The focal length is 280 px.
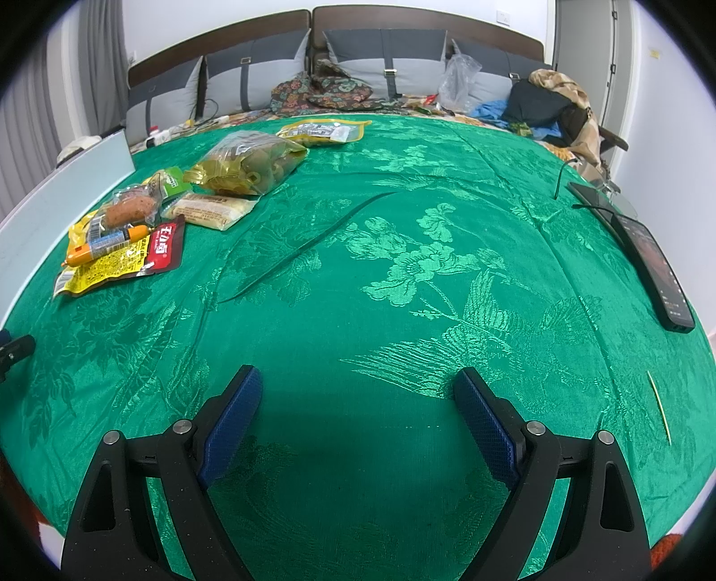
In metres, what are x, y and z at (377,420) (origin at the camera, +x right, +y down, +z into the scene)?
(0.009, 0.051, 0.104)

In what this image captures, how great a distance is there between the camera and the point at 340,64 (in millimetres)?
907

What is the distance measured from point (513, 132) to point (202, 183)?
107.0cm

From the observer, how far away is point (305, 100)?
88.3 cm

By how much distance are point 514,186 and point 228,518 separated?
0.362 metres

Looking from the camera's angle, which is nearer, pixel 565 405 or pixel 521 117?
pixel 565 405

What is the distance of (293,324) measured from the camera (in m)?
0.138

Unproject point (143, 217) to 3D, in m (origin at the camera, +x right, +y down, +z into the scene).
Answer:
(-0.201, -0.075, 0.200)

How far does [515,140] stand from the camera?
0.439 metres

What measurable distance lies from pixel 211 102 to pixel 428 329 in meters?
1.488

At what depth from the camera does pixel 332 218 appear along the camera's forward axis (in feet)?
0.663

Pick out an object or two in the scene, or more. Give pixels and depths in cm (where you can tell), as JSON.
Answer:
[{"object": "dark phone", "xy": [649, 255]}, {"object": "beige bar", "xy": [215, 210], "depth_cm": 20.2}, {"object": "thin stick", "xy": [661, 409]}, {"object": "yellow-and-red packet", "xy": [121, 259], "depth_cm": 16.5}]

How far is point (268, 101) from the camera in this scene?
980mm

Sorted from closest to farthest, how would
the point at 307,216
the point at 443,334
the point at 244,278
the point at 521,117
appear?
the point at 443,334 → the point at 244,278 → the point at 307,216 → the point at 521,117

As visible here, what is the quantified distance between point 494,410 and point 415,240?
130 millimetres

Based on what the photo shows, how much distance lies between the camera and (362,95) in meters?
0.853

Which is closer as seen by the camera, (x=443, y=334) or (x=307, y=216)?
(x=443, y=334)

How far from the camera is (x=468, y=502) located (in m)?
0.078
